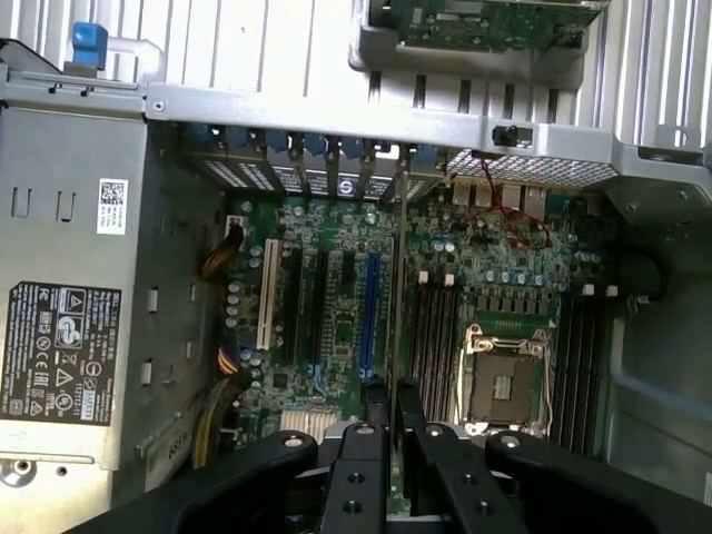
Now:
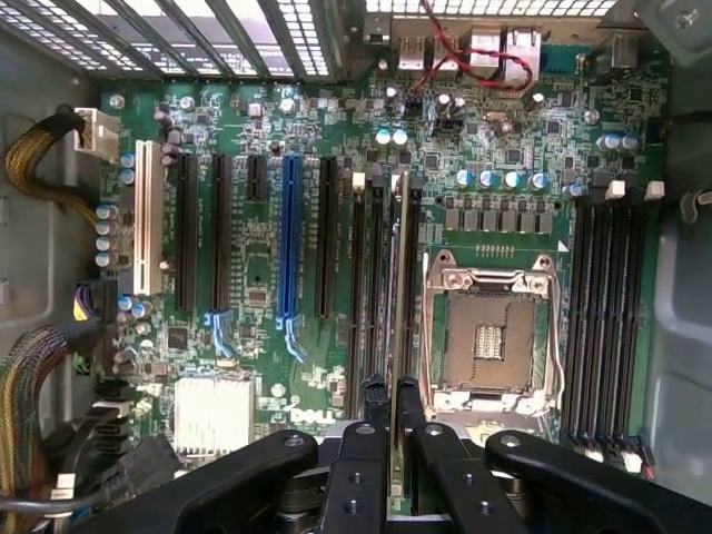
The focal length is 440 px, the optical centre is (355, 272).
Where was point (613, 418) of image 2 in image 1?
[583, 443]
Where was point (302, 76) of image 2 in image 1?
[385, 199]
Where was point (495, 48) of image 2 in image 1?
[517, 197]
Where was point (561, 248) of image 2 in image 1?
[551, 325]
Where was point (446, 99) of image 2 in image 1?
[482, 223]
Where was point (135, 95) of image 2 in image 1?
[260, 202]
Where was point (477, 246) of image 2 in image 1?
[497, 321]
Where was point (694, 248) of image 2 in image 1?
[635, 330]
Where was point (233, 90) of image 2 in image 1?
[332, 204]
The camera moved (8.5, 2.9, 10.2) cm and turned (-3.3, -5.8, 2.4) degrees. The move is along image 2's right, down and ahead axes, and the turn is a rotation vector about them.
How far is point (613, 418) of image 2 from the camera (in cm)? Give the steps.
In image 1: (583, 443)
Lens distortion: small
With the camera's turn undone = (583, 443) rotated by (3.3, 5.8, -2.4) degrees = (644, 413)
Shift in x = 644 - 613 = 31 px
Pixels from centre = 644 - 355 = 289 px
Depth = (focal length * move right - pixels from centre * move ahead) / shift = (440 * 8.5 - 289 * 10.2) / 31 = (3740 - 2947.8) / 31 = 792.2 / 31 = 25.6 cm
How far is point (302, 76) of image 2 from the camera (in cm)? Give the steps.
In image 1: (385, 199)
Lens distortion: small
With the camera's turn undone = (385, 199) rotated by (3.3, 5.8, -2.4) degrees = (427, 169)
Shift in x = 427 - 302 = 125 px
Pixels from centre = 427 - 355 = 72 px
Depth = (focal length * move right - pixels from centre * move ahead) / shift = (440 * 8.5 - 72 * 10.2) / 125 = (3740 - 734.4) / 125 = 3005.6 / 125 = 24.0 cm
